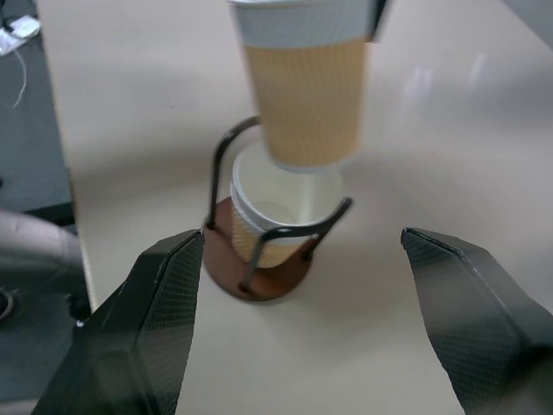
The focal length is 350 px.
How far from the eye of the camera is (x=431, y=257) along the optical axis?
0.287ft

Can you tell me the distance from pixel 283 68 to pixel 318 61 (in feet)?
0.048

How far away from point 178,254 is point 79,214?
0.267 metres

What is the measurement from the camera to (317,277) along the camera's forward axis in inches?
12.42

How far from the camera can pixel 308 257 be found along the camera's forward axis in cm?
31.0

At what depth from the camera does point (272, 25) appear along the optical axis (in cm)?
12.9

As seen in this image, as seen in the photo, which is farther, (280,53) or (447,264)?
(280,53)

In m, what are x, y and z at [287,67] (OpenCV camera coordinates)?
(0.004, -0.058, 0.142)

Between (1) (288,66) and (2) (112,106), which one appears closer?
(1) (288,66)

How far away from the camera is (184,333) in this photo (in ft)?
0.273

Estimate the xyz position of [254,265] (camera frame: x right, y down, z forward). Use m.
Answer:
(-0.015, 0.041, 0.243)

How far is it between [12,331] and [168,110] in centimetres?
90.1

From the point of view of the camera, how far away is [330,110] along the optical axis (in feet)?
0.526

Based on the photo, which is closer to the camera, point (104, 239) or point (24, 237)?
point (104, 239)

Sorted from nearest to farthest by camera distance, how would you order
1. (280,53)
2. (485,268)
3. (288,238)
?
(485,268) < (280,53) < (288,238)

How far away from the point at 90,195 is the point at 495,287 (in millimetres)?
325

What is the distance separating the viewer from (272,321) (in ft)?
0.957

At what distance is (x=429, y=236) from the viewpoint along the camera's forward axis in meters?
0.092

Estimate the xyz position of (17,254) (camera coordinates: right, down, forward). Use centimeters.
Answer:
(-33.0, 5.9, 42.9)

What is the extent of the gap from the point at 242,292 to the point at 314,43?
0.211 metres

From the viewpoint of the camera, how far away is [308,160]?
0.180 m

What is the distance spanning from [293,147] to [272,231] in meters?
0.052

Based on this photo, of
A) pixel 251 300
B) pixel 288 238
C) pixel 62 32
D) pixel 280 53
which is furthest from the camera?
pixel 62 32
